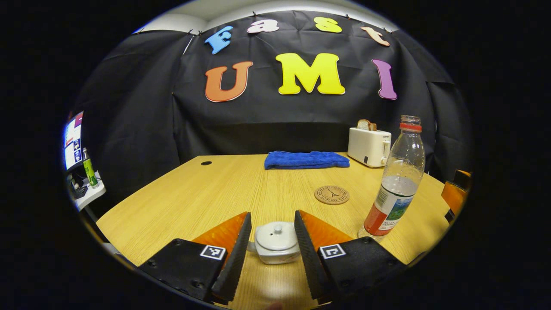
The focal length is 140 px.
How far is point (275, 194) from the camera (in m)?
0.33
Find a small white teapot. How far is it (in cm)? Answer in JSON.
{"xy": [277, 243], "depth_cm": 10.8}
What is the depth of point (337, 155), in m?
0.54
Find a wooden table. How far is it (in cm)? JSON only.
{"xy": [193, 202], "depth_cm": 28.2}
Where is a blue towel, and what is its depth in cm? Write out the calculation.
Location: (305, 159)
Edge pixels: (264, 160), (348, 159)
Apparent size = √((348 - 264)² + (160 - 159)²) = 84 px
Physical size ≈ 33.6 cm
Depth = focal length × physical size / apparent size = 140 × 33.6 / 84 = 56.0 cm
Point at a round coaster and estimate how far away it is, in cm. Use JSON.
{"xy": [331, 194], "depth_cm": 29.9}
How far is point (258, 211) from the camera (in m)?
0.27
